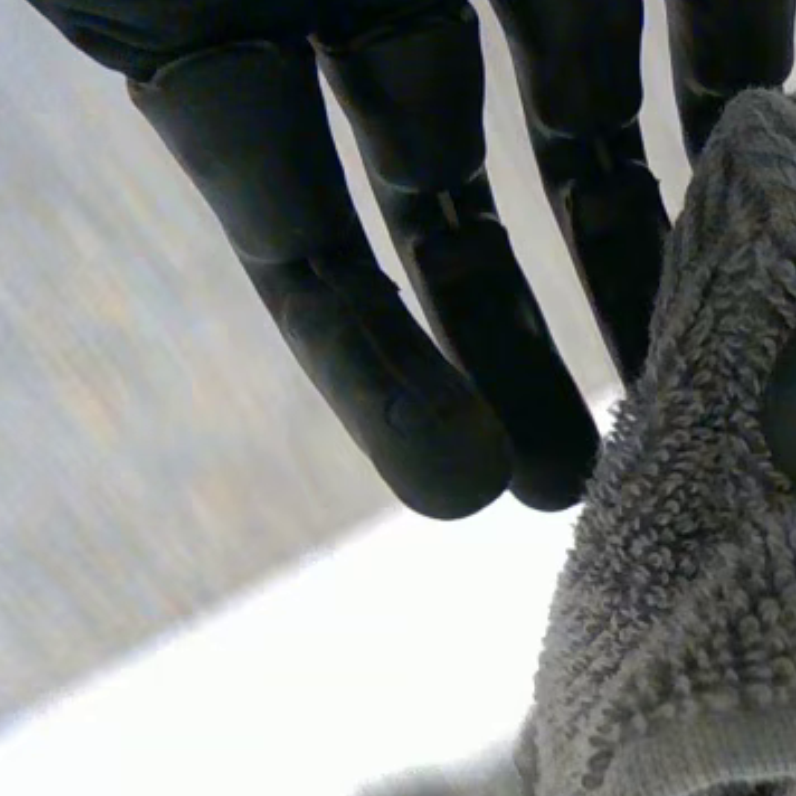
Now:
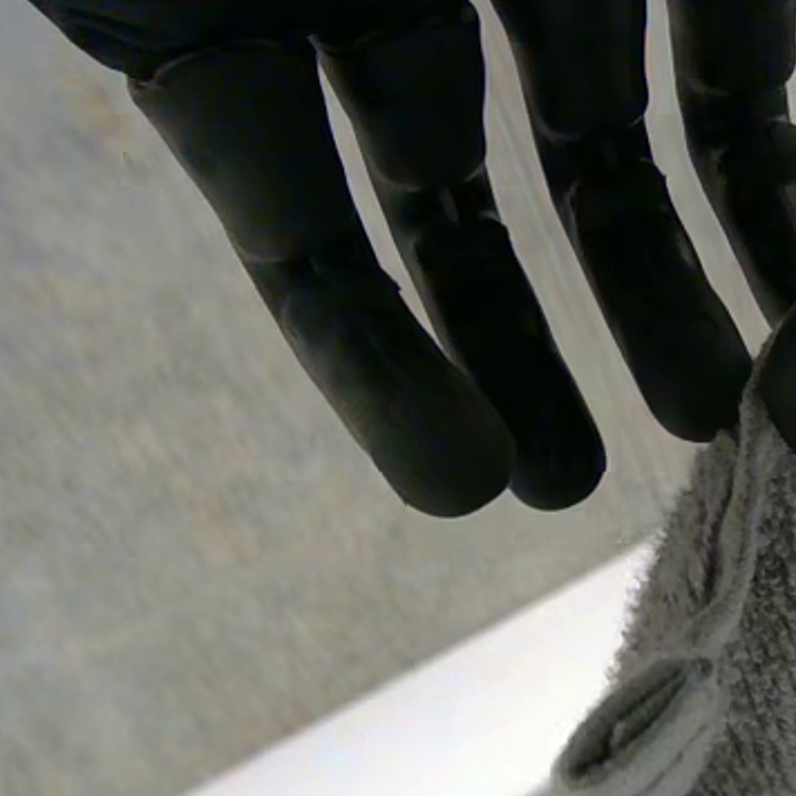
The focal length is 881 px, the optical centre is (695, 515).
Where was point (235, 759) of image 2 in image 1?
[128, 649]
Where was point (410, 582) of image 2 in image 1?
[324, 447]
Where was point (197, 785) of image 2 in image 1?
[84, 680]
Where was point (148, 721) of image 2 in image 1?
[16, 608]
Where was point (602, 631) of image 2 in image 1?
hidden
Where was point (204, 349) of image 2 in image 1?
[43, 154]
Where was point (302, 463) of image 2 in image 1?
[184, 304]
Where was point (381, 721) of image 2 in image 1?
[296, 603]
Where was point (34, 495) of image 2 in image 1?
out of view
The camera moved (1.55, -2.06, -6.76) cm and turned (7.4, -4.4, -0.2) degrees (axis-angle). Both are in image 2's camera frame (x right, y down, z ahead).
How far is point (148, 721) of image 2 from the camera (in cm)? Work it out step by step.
In image 1: (16, 608)
Lens distortion: too large to triangulate
Depth by eye ≈ 58.4 cm
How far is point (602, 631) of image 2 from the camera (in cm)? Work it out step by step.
In image 1: hidden, so can't triangulate
Depth by eye ≈ 59.2 cm
